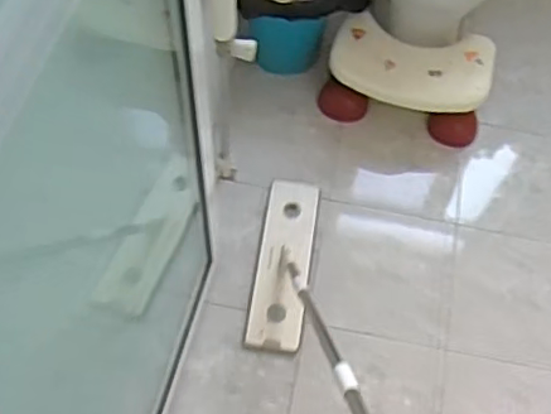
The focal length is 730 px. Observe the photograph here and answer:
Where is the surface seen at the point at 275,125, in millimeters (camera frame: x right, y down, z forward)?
(0, -186, 1661)

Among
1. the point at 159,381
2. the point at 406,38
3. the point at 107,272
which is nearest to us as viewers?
the point at 159,381

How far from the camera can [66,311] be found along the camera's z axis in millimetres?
1469

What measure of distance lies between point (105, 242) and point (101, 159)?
432 mm

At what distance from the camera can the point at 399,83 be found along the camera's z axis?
1601mm

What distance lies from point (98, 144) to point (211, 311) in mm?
653

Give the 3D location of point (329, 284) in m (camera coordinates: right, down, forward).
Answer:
(0.110, 0.157, 1.482)

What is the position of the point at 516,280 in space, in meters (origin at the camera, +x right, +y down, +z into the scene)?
(0.498, 0.153, 1.493)

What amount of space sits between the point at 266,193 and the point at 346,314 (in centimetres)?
31.6

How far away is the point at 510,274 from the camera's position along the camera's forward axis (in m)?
1.50

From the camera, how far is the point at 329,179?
5.134 feet

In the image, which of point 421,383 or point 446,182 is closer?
point 421,383

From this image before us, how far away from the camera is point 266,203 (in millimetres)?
1566

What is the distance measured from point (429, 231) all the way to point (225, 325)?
1.546 ft

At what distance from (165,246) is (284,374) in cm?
37.0

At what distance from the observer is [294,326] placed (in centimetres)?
142.9

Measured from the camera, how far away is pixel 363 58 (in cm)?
159.8

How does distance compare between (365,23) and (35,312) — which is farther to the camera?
(365,23)

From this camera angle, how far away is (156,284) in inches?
57.61

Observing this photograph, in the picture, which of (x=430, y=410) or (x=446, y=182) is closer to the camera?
(x=430, y=410)

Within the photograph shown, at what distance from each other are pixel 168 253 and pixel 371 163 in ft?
1.61

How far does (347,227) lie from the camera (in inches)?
60.65

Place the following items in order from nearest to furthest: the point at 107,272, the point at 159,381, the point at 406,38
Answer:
the point at 159,381, the point at 107,272, the point at 406,38
